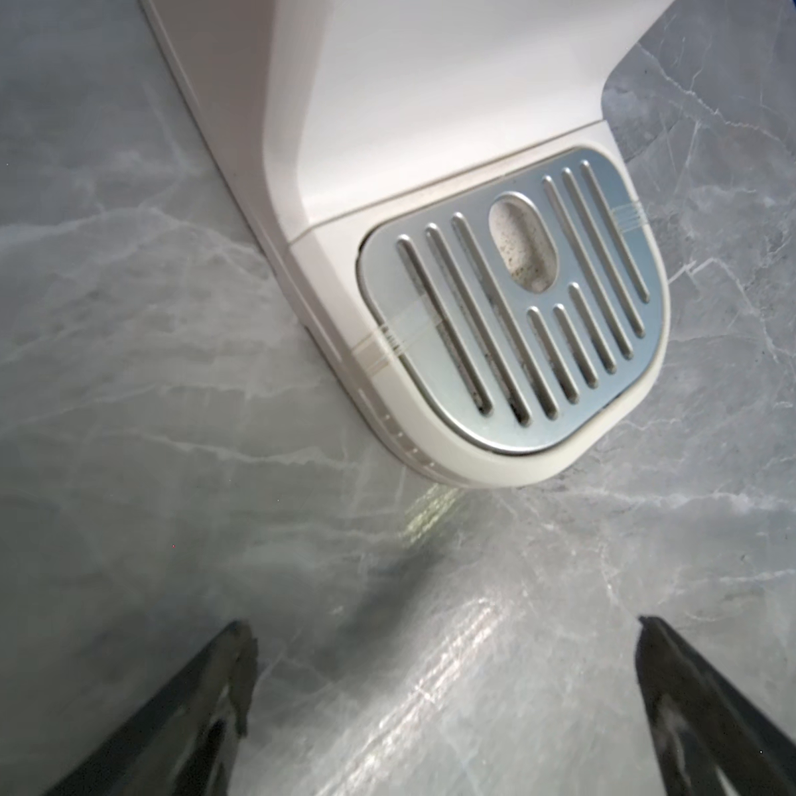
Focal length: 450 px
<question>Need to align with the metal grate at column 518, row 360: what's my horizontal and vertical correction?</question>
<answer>Right: 2.0 centimeters, then up: 3.7 centimeters.</answer>
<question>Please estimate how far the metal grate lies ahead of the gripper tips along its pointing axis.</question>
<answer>5.6 centimeters.</answer>
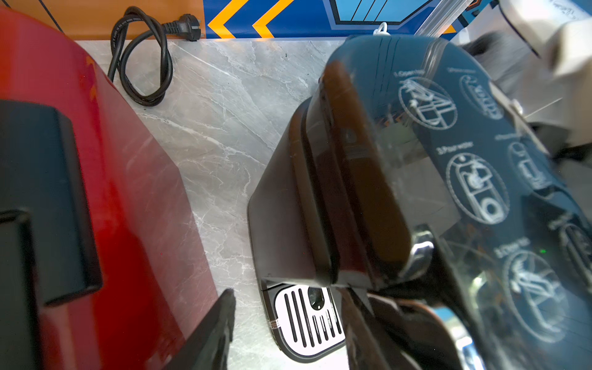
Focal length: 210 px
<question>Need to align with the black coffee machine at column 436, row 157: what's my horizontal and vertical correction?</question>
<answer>Right: 5.2 centimeters, then up: 6.2 centimeters.</answer>
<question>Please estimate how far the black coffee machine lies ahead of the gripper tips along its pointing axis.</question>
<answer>0.6 centimeters.</answer>
